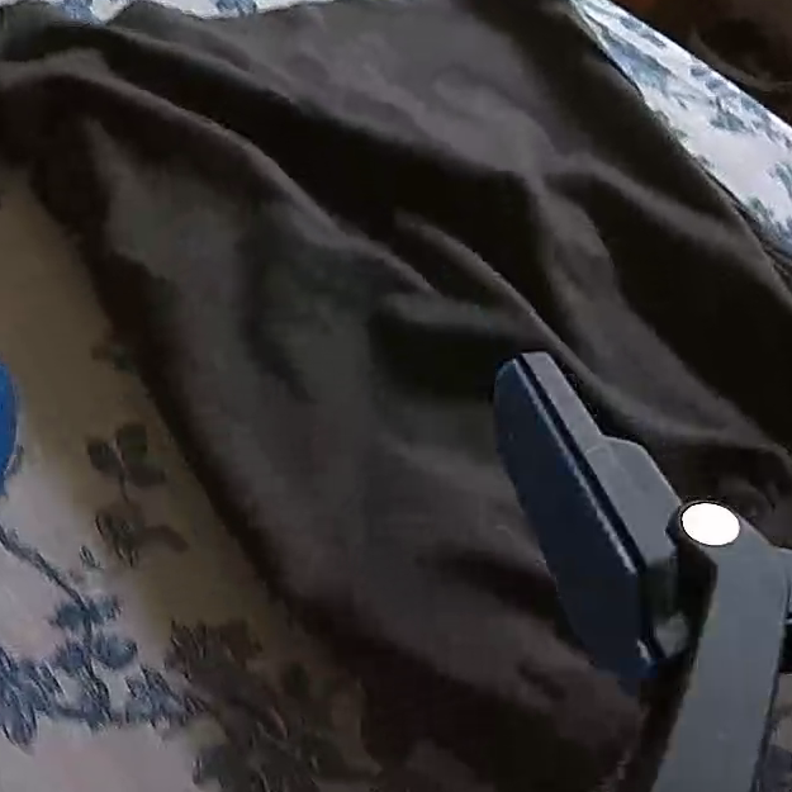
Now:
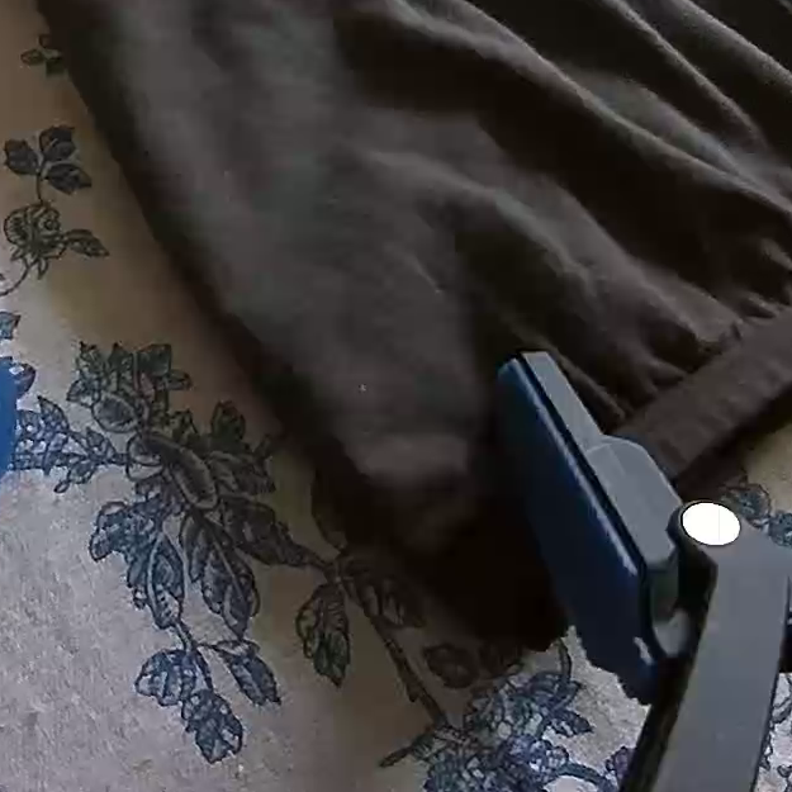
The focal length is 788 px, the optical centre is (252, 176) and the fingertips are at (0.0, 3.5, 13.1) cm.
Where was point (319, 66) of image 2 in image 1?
[353, 362]
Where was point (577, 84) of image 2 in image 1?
[574, 347]
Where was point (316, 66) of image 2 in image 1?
[350, 363]
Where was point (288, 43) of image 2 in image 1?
[325, 342]
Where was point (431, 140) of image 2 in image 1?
[453, 428]
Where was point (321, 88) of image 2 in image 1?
[356, 385]
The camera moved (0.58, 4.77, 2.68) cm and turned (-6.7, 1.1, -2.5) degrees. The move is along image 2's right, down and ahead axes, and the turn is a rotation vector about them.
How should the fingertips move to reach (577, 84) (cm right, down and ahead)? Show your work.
In image 1: (574, 347)
Lens distortion: too large to triangulate
Depth ≈ 16.5 cm
Right of the camera ≈ 7.3 cm
Down from the camera ≈ -2.1 cm
Offset = (right, down, depth) − fingertips = (7.3, -2.1, 16.5) − (0.0, 3.5, 13.1) = (7.3, -5.6, 3.4) cm
Between the fingers? no
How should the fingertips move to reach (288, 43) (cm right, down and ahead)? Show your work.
In image 1: (325, 342)
Lens distortion: small
Without the rotation = (325, 342) rotated by (6.7, -1.1, 2.5) degrees = (303, 250)
Parallax in y = 250 − 43 = 207 px
Pixels from centre = 250 − 176 = 74 px
Depth = (focal length × move down − pixels from centre × move ahead) / parallax = (788 × 4.77 − 74 × 2.68) / 207 = (3758.76 − 198.32) / 207 = 3560.44 / 207 = 17.2 cm
Right of the camera = (x − centre x) × depth / focal length = (288 − 252) × 17.2 / 788 = 0.8 cm
Down from the camera = (y − centre y) × depth / focal length = (43 − 176) × 17.2 / 788 = -2.9 cm
Offset = (right, down, depth) − fingertips = (0.8, -2.9, 17.2) − (0.0, 3.5, 13.1) = (0.8, -6.4, 4.1) cm
Between the fingers? no
